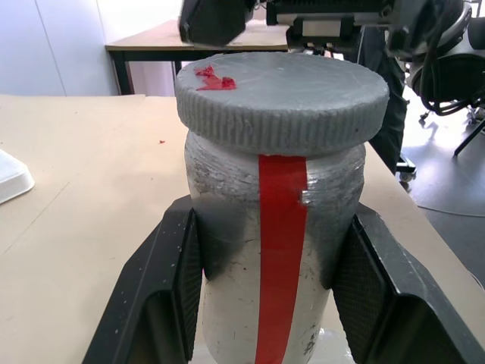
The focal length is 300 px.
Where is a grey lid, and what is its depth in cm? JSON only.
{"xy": [297, 104], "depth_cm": 5.7}
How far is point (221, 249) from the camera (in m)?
0.073
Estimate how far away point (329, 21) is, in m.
0.140
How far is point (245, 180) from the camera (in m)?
0.062
